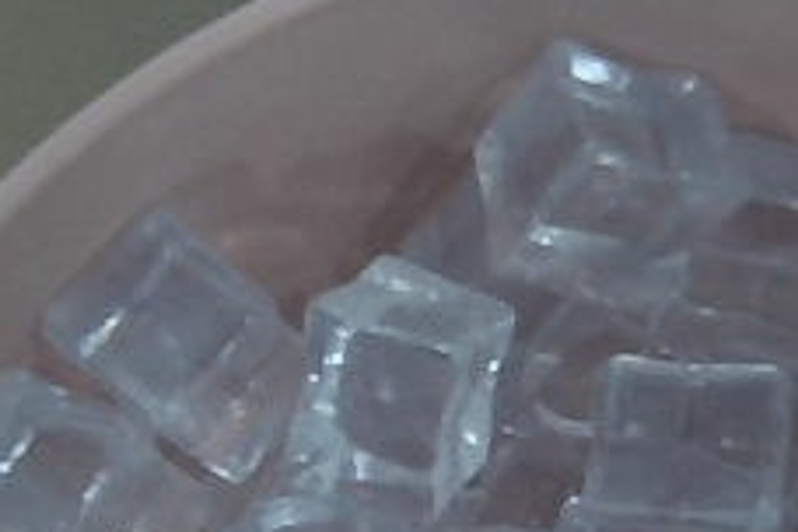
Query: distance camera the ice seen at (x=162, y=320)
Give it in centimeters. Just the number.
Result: 18.8
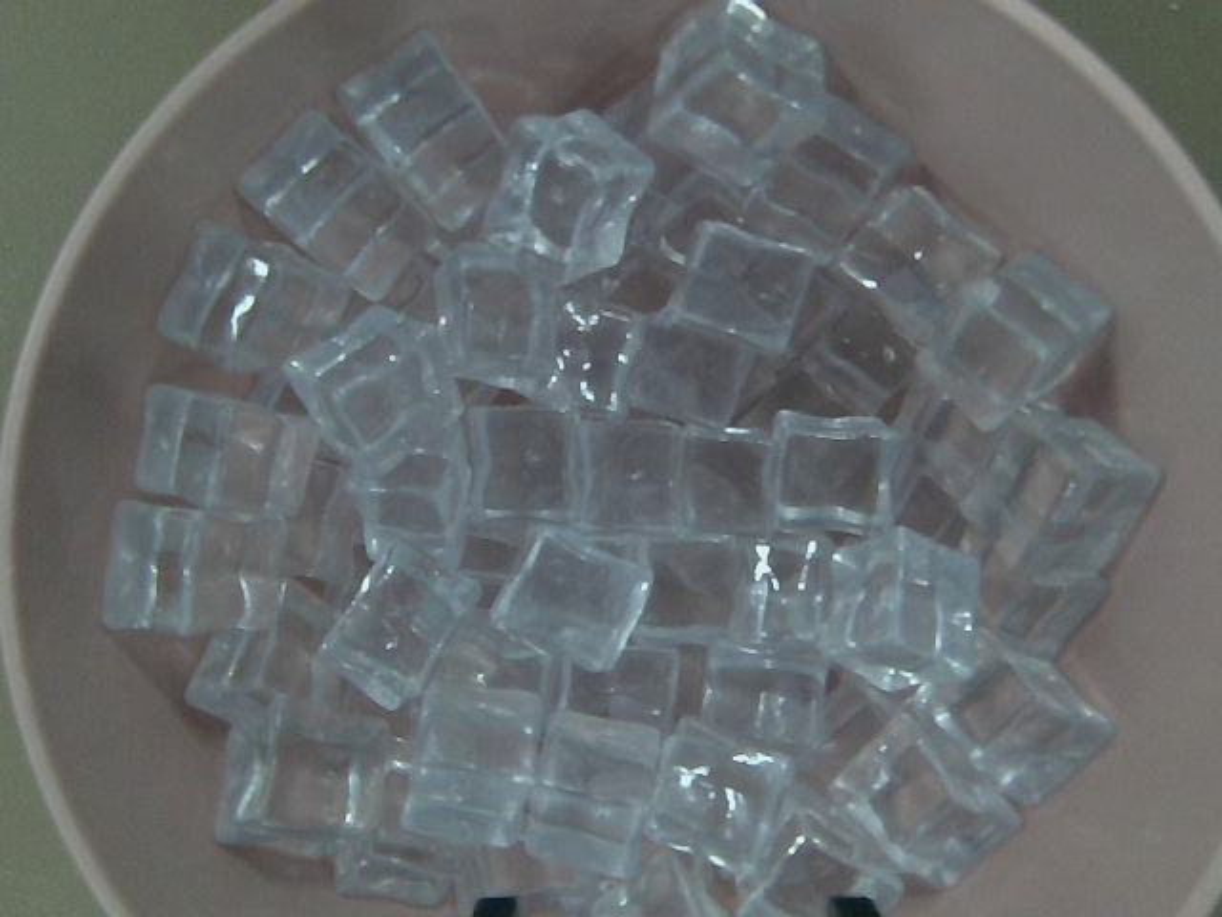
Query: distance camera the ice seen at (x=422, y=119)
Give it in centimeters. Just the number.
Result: 16.0
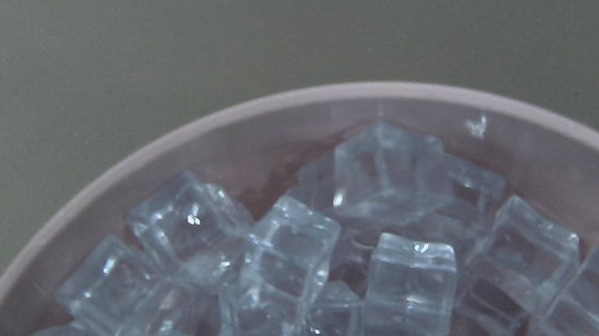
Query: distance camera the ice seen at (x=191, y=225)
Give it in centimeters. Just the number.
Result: 13.8
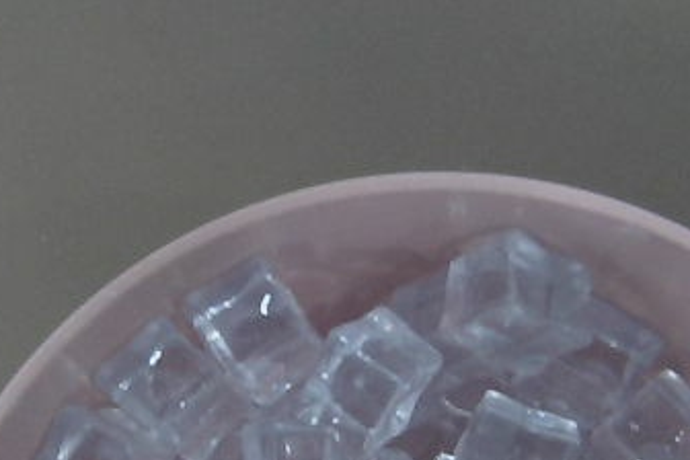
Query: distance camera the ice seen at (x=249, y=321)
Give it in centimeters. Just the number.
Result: 20.5
